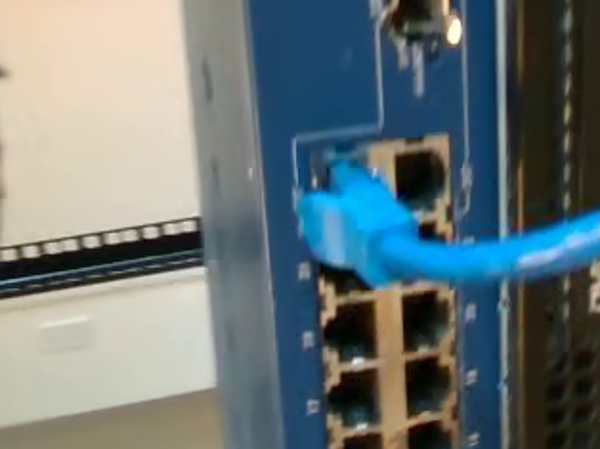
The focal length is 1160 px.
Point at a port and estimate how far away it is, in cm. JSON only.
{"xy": [352, 400], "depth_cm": 22.7}
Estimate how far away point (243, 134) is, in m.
0.214
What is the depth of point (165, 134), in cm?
262.9
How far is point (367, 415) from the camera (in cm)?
22.7
